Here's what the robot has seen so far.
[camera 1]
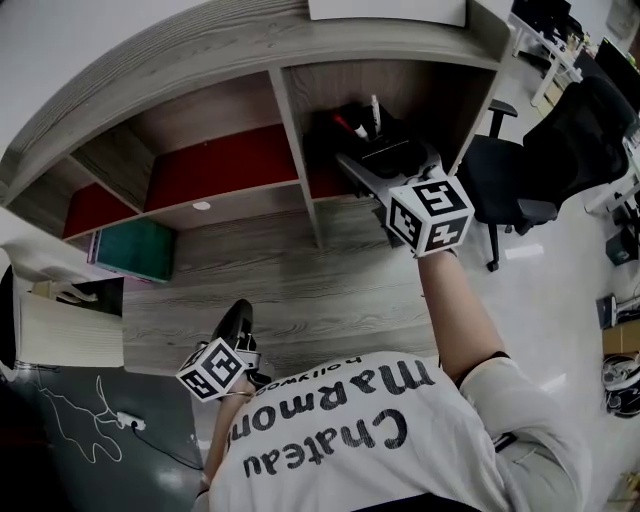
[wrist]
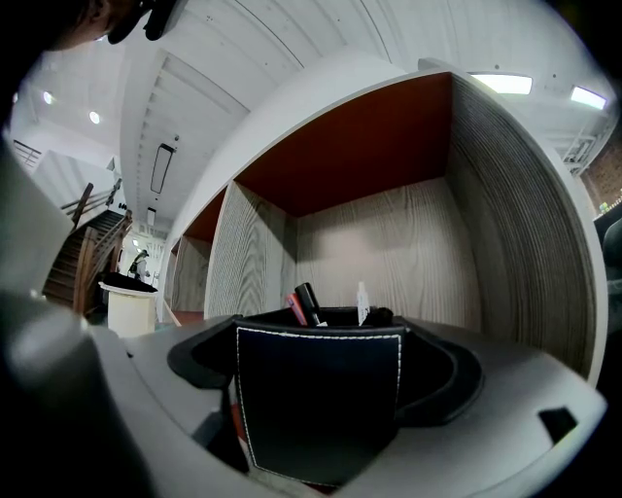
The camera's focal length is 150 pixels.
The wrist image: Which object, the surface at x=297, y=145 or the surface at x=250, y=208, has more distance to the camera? surface at x=250, y=208
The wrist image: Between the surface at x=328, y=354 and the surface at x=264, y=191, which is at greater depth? surface at x=264, y=191
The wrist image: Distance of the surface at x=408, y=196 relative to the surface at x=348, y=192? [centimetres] 8.0
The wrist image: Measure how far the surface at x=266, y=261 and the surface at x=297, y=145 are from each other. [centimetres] 14.4
